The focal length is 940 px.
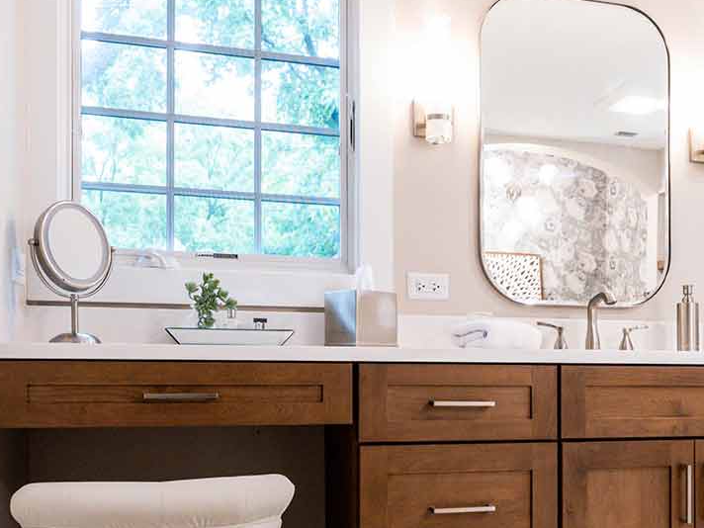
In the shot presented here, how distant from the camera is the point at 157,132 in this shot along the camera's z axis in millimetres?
2724

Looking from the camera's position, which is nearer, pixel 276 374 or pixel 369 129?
pixel 276 374

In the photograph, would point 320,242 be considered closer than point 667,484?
No

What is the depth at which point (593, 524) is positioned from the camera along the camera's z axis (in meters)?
1.98

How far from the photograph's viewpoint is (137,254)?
104 inches

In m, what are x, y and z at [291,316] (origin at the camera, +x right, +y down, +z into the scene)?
(-0.14, 0.15, 2.59)

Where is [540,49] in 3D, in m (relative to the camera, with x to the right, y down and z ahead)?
(0.55, -0.62, 2.76)

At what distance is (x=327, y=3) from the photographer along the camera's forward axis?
9.25 feet

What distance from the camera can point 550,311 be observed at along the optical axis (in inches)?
105

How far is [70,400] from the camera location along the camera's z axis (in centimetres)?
193

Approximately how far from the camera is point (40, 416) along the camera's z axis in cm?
191

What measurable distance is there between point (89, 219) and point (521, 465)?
1.17 metres

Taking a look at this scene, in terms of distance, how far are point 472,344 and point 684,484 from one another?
695 millimetres

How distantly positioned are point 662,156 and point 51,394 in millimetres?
1807

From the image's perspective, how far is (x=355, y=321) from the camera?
7.64ft

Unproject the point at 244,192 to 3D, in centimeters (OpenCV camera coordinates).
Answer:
(-26, -18, 272)

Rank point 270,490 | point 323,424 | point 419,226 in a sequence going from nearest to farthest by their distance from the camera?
point 270,490 → point 323,424 → point 419,226

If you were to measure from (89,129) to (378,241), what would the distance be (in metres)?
0.78

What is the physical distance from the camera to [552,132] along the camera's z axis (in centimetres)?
274

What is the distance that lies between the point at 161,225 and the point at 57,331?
0.39 meters

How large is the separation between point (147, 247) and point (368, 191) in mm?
588

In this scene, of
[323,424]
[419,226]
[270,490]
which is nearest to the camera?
[270,490]

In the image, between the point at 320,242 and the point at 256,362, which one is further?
the point at 320,242
